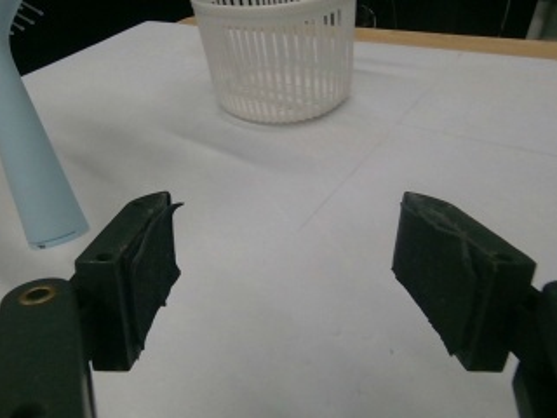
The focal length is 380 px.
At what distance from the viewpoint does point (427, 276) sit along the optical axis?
0.092m

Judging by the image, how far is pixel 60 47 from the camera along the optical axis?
0.652m

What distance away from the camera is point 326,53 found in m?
0.283

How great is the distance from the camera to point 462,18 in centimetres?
147.4

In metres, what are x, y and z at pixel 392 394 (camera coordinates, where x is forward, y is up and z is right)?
(0.151, -0.073, 0.045)

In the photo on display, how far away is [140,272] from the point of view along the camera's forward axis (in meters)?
0.073

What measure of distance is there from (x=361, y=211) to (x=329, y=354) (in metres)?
0.092

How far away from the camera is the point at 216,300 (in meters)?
0.192

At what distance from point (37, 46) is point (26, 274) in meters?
0.577

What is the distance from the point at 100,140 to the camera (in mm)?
334

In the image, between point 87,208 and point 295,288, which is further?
point 87,208

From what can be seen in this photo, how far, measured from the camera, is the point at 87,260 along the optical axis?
0.066 meters

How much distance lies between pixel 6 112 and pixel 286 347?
172 millimetres

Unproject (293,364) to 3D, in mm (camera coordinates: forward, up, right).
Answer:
(164, -67, 6)

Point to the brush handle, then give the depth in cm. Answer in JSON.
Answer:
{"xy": [32, 175], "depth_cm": 17.2}

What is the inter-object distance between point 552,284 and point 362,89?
0.298m

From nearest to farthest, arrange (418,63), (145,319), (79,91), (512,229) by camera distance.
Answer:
1. (145,319)
2. (512,229)
3. (418,63)
4. (79,91)

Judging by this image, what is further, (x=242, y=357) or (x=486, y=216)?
(x=486, y=216)
